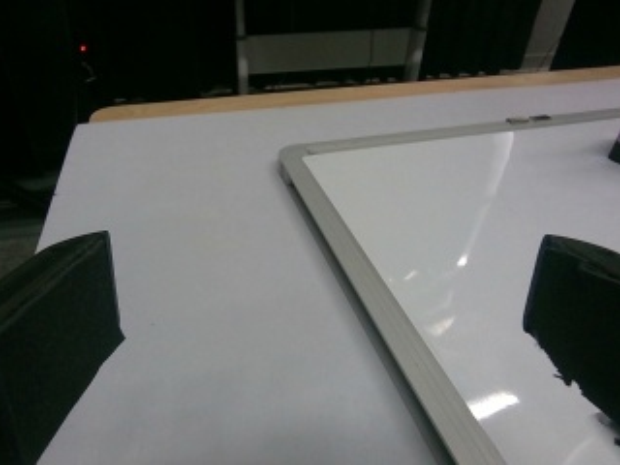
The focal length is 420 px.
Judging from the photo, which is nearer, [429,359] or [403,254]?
[429,359]

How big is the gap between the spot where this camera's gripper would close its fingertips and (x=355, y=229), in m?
0.14

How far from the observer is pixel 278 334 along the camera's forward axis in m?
0.20

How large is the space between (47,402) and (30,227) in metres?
1.47

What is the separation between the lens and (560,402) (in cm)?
17.2

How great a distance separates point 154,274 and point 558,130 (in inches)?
13.97

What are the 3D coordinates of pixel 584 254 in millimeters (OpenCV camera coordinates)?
(50, 4, 80)

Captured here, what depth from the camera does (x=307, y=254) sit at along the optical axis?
24.5 cm

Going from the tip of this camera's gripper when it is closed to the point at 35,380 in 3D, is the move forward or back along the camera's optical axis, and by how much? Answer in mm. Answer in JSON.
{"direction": "back", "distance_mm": 54}

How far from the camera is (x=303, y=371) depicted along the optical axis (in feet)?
0.60

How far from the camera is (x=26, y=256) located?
116.8 cm

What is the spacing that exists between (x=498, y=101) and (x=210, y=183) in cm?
32.9

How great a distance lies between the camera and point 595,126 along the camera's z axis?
15.31 inches

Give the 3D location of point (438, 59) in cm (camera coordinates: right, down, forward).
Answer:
(55.9, -75.8, 187.0)

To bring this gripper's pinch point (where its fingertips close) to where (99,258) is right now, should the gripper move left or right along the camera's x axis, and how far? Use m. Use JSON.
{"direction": "left", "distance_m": 0.042}

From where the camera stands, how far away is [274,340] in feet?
0.64

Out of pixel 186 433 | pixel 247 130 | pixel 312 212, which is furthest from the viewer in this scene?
pixel 247 130

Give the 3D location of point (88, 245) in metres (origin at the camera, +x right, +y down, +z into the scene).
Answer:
(-0.041, 0.002, 0.075)

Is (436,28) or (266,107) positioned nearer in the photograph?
(266,107)

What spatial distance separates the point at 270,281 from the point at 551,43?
2.31 metres

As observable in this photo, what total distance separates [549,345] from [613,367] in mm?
14

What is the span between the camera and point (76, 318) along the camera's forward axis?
0.227 feet

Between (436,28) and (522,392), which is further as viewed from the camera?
(436,28)

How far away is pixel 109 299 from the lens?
0.262ft

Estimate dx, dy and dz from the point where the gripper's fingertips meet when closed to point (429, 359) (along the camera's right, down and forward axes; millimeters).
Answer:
(47, 47, 67)

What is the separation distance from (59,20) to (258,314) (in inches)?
44.39

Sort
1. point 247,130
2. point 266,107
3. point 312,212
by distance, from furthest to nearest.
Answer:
point 266,107
point 247,130
point 312,212
